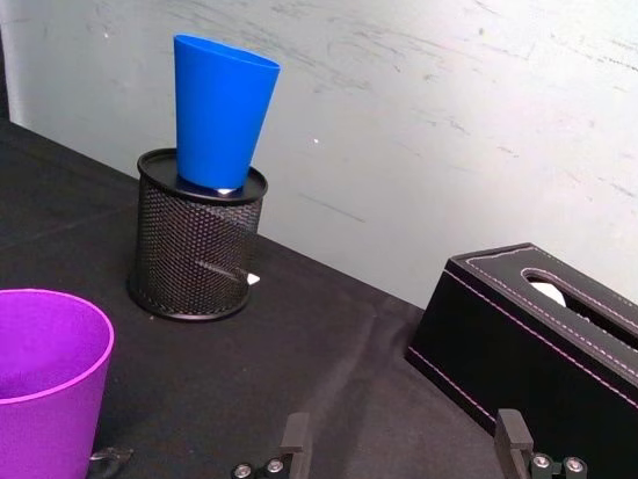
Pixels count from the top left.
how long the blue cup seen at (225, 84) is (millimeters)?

92 mm

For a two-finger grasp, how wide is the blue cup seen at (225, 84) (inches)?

2.0 in

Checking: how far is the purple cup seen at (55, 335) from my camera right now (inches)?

7.8 in

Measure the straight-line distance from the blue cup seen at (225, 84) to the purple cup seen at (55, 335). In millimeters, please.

159 mm

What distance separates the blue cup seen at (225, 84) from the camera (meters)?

0.259 m

